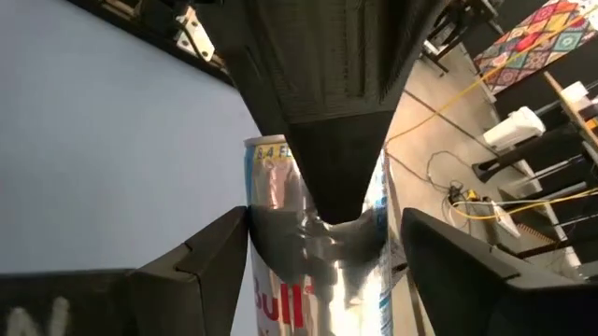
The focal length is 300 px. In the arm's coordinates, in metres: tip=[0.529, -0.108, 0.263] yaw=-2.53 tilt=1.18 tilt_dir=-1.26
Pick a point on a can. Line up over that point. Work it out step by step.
Can: at (320, 261)
Going straight down, the gripper lands at: (332, 219)
Error right in the picture ~ -0.009 m
Error up in the picture ~ -0.019 m
Picture right, in the arm's axes = (cos(yaw), sin(yaw)) = (cos(-2.53), sin(-2.53)) = (-0.819, -0.574)
Picture up, in the arm's axes = (-sin(yaw), cos(yaw)) = (0.574, -0.819)
Move = error right * picture right + error up * picture up = -0.009 * (-0.819, -0.574) + (-0.019) * (0.574, -0.819) = (-0.004, 0.021) m
Goal = tip + move = (0.529, -0.108) + (-0.004, 0.021) = (0.525, -0.087) m
Length of the move = sqrt((-0.004)**2 + 0.021**2) = 0.021 m
Lined up to begin with (within 0.02 m)? 0.021 >= 0.02, so no
